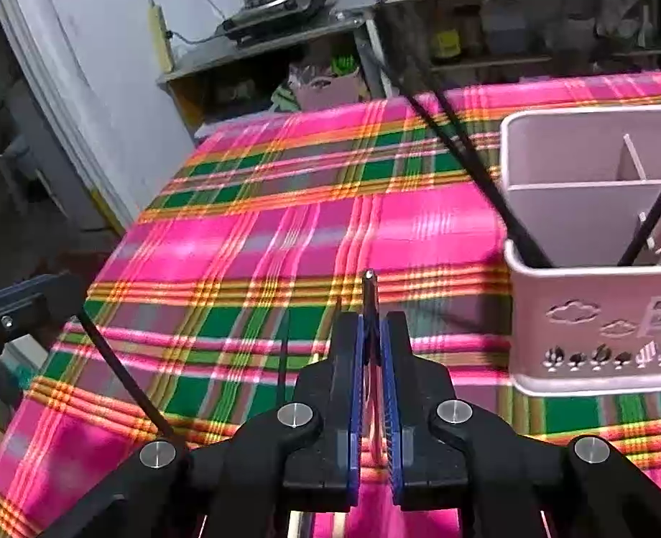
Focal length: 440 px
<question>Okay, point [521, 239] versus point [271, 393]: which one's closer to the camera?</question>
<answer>Point [521, 239]</answer>
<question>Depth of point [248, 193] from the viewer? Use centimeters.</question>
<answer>52.8 centimetres</answer>
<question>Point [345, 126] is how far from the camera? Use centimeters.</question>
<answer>58.5 centimetres</answer>
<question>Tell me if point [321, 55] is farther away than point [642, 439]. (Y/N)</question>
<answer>Y</answer>
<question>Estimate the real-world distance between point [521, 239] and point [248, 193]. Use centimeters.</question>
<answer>39.0 centimetres</answer>
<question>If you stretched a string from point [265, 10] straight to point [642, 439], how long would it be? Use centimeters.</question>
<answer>137.7 centimetres</answer>
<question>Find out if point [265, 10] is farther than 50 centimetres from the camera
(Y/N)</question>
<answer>Y</answer>
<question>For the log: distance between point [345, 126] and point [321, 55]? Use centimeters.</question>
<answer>80.5 centimetres</answer>
